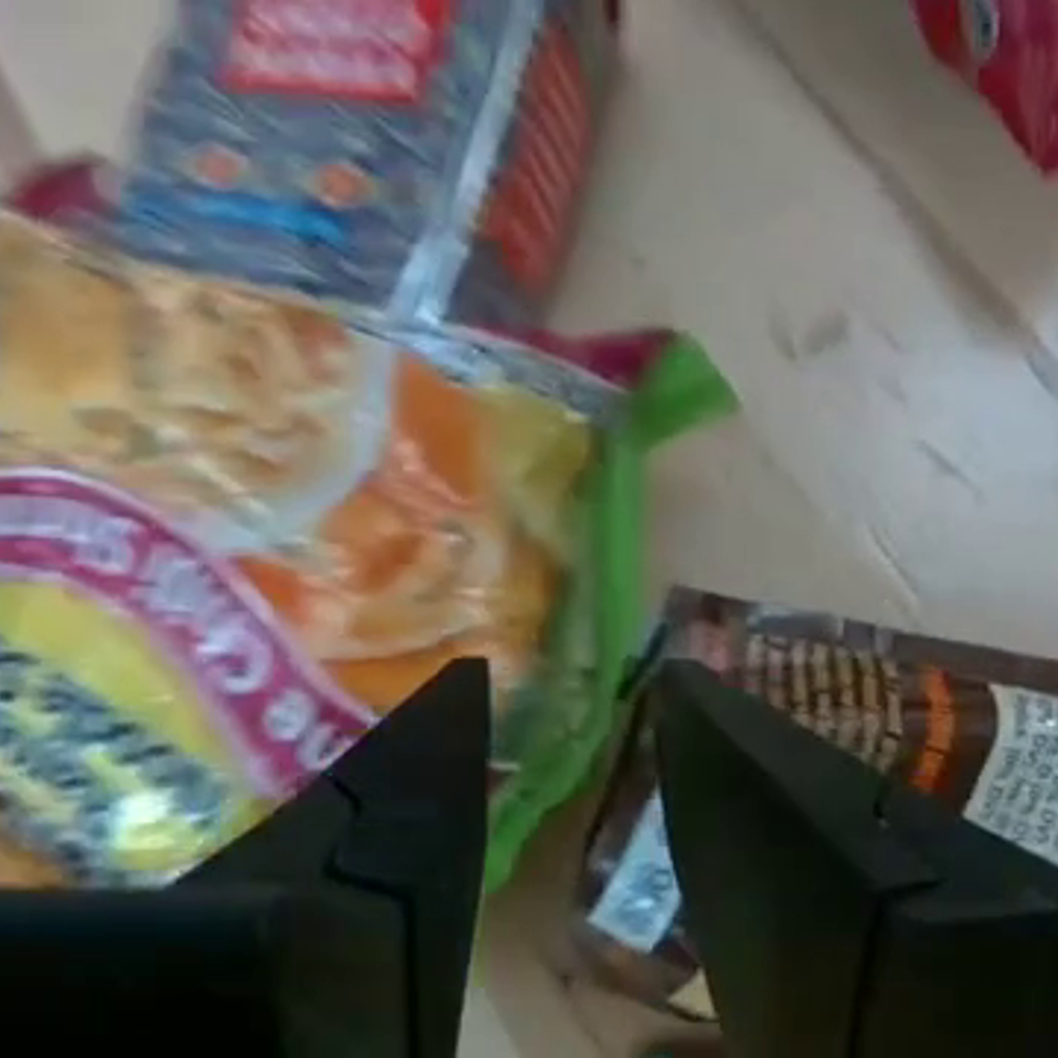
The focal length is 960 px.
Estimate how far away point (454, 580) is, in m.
0.127
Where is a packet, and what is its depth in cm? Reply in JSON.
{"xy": [357, 151], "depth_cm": 14.1}
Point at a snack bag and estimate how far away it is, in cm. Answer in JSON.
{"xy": [260, 515], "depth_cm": 13.2}
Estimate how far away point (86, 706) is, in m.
0.143
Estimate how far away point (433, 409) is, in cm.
12.7
